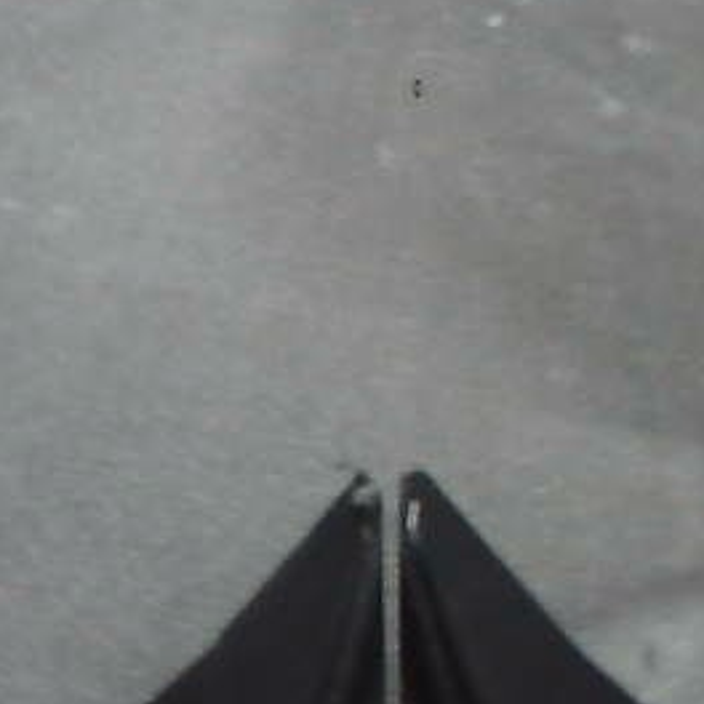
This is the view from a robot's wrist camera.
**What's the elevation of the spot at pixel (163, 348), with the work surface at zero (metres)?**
around 0.000 m

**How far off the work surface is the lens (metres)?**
around 0.207 m

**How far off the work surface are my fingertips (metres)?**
around 0.116 m

